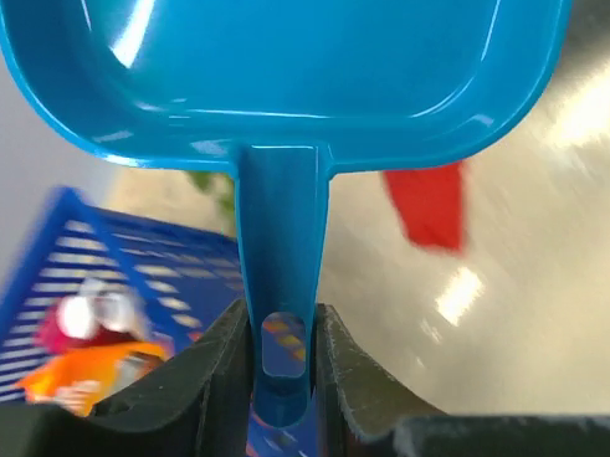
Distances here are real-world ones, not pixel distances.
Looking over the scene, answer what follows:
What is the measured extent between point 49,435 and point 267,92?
0.100 metres

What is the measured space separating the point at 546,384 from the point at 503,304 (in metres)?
0.066

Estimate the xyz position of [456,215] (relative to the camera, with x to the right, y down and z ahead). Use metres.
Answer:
(0.124, -0.011, 0.393)

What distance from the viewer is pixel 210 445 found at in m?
0.076

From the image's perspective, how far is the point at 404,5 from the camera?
115mm

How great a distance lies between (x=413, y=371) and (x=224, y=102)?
1.153ft

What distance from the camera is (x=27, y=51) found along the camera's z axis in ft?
0.334

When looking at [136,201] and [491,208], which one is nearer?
[491,208]

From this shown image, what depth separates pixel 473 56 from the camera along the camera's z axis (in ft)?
0.394

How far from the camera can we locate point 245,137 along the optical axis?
4.55 inches

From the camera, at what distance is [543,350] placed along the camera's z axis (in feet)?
1.198

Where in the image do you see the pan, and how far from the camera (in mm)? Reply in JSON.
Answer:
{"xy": [278, 41], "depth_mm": 117}

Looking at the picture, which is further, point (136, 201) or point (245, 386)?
point (136, 201)

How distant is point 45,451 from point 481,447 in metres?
0.031

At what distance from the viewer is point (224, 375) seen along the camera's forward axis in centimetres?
8.9

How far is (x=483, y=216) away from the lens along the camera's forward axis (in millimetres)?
387

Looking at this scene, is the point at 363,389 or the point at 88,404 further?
the point at 88,404

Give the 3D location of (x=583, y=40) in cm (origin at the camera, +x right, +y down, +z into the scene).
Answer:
(19.4, -13.1, 33.2)
